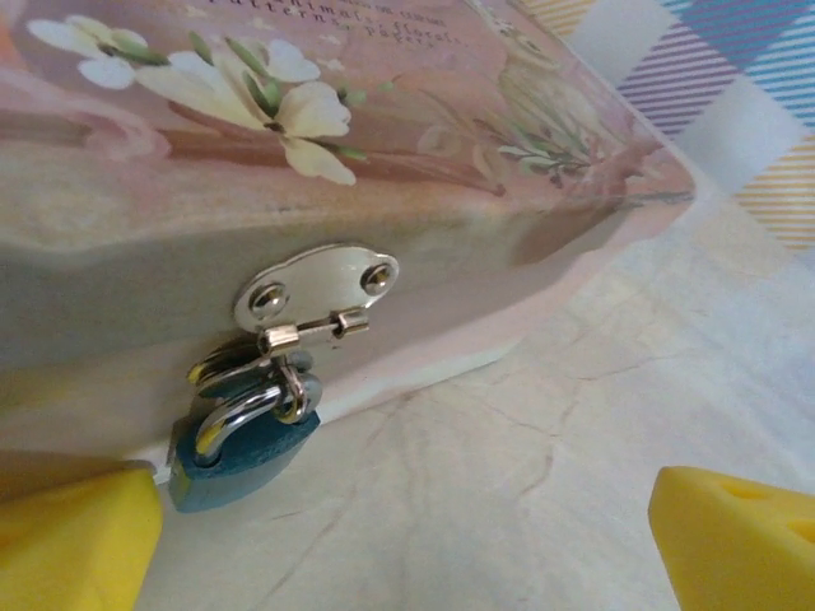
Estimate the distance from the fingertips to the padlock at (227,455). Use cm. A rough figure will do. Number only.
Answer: 3
